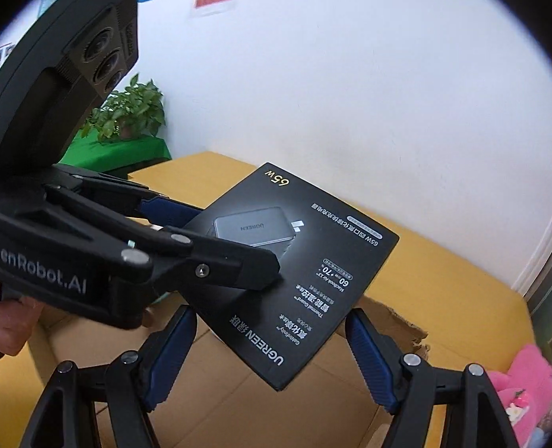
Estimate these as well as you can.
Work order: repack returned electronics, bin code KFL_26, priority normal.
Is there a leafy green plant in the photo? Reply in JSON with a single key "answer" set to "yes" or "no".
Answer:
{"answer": "yes"}
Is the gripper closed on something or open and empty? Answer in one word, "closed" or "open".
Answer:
Closed
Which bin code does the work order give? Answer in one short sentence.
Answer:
The bin code is KFL_26.
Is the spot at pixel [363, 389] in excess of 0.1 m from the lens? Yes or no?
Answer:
yes
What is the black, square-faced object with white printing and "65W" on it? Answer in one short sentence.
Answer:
It is a UGREEN charger box.
